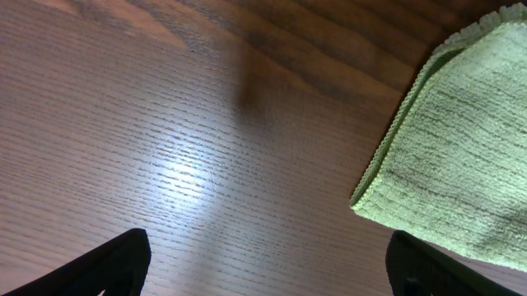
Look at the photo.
- the green cloth at (x=441, y=189) range from camera: 0.16 m
- the green cloth at (x=441, y=189) lateral side: right
